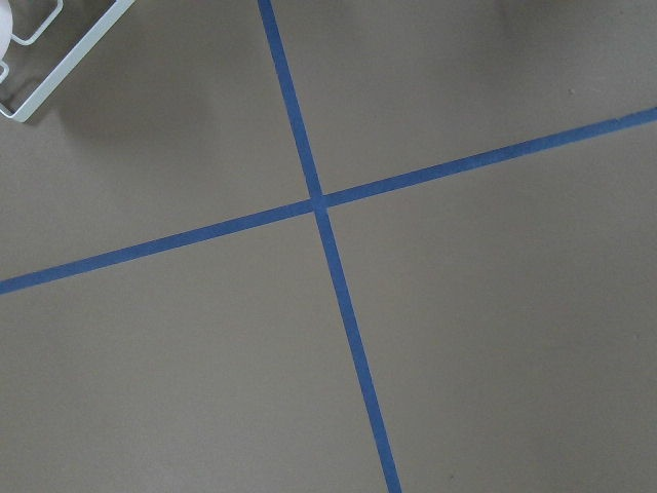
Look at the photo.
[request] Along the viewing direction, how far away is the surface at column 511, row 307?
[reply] 36.7 cm
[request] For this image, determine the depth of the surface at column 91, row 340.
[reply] 37.5 cm
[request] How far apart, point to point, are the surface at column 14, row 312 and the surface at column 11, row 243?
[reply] 5.4 cm
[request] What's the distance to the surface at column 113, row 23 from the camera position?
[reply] 36.8 cm
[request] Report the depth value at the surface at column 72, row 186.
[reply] 37.3 cm
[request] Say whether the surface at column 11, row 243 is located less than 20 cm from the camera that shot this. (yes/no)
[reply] no
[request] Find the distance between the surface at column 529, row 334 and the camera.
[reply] 36.7 cm
